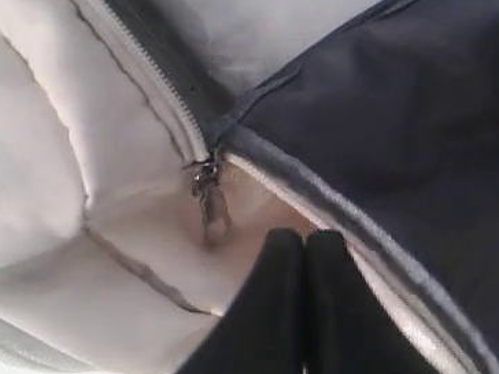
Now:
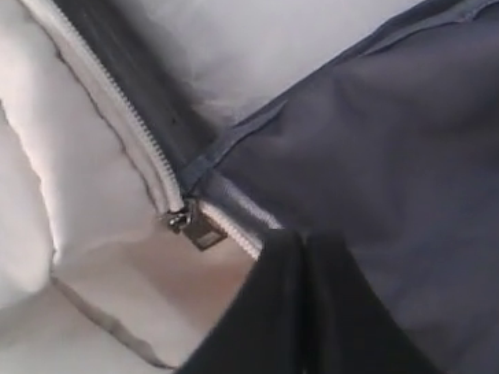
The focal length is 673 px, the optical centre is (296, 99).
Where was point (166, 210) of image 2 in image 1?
[192, 160]
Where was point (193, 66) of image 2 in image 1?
[209, 32]
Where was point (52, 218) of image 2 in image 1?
[81, 169]
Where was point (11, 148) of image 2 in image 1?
[39, 105]
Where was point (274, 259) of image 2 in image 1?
on the gripper
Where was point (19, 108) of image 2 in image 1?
[45, 66]
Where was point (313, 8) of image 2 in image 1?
out of view
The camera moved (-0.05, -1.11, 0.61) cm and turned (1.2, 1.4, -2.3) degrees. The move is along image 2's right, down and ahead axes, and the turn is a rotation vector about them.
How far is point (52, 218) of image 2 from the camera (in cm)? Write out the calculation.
Match in image 1: (81, 169)
Lens distortion: small
With the camera's turn undone = (81, 169) rotated by (-1.2, -1.4, 2.3) degrees = (59, 175)
Disparity in y = 175 - 218 = -43 px
Pixels from centre = 175 - 99 = 76 px
Depth = (focal length * move down - pixels from centre * move ahead) / disparity = (673 * (-1.11) - 76 * 0.61) / (-43) = (-747.03 - 46.36) / (-43) = -793.39 / (-43) = 18.5 cm
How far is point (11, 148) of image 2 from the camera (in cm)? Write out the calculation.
Match in image 1: (39, 105)
Lens distortion: small
With the camera's turn undone = (39, 105) rotated by (-1.2, -1.4, 2.3) degrees = (20, 108)
Disparity in y = 108 - 148 = -40 px
Pixels from centre = 108 - 99 = 9 px
Depth = (focal length * move down - pixels from centre * move ahead) / disparity = (673 * (-1.11) - 9 * 0.61) / (-40) = (-747.03 - 5.49) / (-40) = -752.52 / (-40) = 18.8 cm
